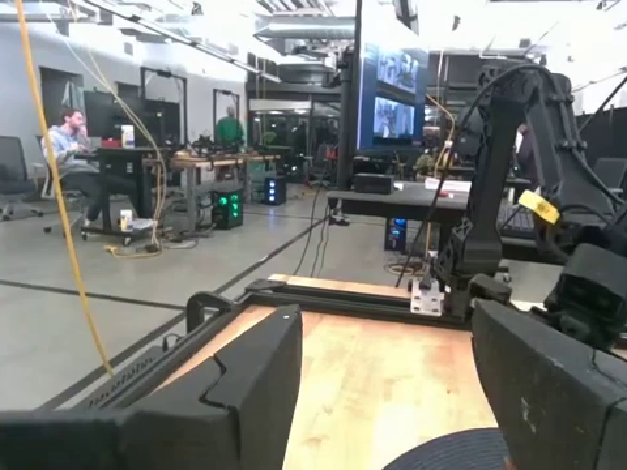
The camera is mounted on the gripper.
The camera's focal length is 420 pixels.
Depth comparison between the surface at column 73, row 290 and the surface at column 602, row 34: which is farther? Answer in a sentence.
Of the surface at column 73, row 290 and the surface at column 602, row 34, the camera is farther from the surface at column 602, row 34.
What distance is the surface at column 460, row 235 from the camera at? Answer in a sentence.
Along the camera's viewing axis, the surface at column 460, row 235 is 0.7 m out.
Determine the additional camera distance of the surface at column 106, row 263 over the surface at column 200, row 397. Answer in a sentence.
The range offset of the surface at column 106, row 263 beyond the surface at column 200, row 397 is 3.7 m.
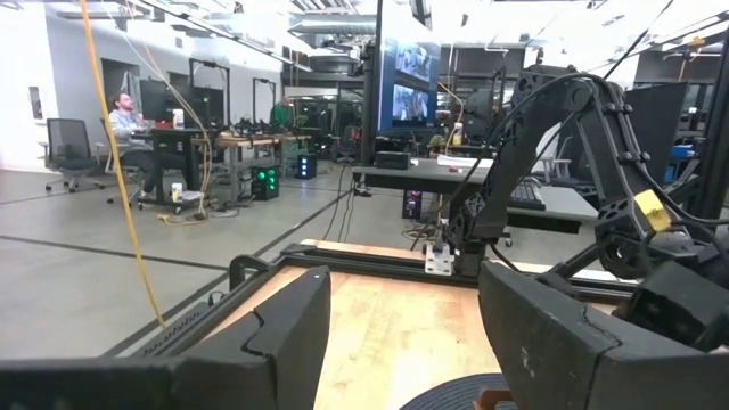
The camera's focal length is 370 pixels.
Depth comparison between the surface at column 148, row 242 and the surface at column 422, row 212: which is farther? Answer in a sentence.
Of the surface at column 148, row 242 and the surface at column 422, row 212, the camera is farther from the surface at column 422, row 212.
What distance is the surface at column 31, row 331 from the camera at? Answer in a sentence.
Along the camera's viewing axis, the surface at column 31, row 331 is 1.9 m out.
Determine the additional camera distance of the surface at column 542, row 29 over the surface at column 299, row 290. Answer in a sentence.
The range offset of the surface at column 542, row 29 beyond the surface at column 299, row 290 is 4.9 m.
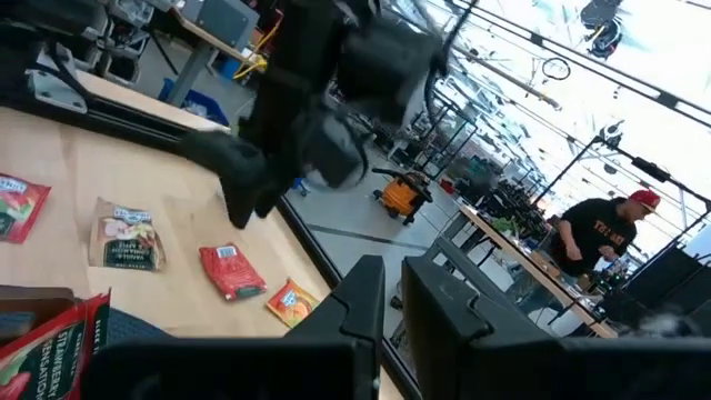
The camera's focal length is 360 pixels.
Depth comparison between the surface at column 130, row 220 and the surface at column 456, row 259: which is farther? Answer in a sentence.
Of the surface at column 130, row 220 and the surface at column 456, row 259, the camera is farther from the surface at column 456, row 259.
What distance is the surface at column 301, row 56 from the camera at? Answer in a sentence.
Along the camera's viewing axis, the surface at column 301, row 56 is 0.3 m out.
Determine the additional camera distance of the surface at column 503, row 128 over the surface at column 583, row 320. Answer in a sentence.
The range offset of the surface at column 503, row 128 beyond the surface at column 583, row 320 is 2.0 m.
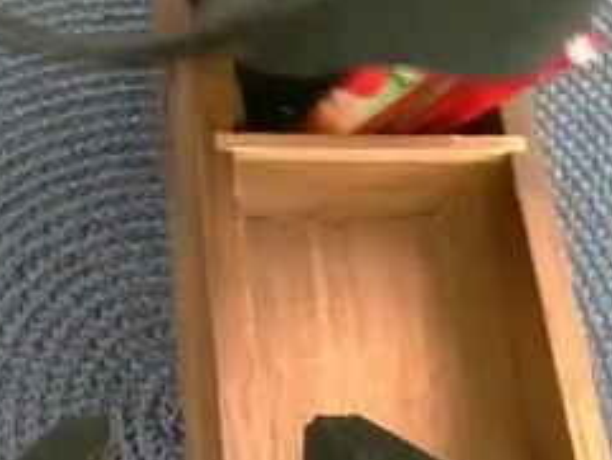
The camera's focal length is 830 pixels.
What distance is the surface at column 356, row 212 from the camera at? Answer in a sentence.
Along the camera's viewing axis, the surface at column 356, row 212 is 0.2 m out.
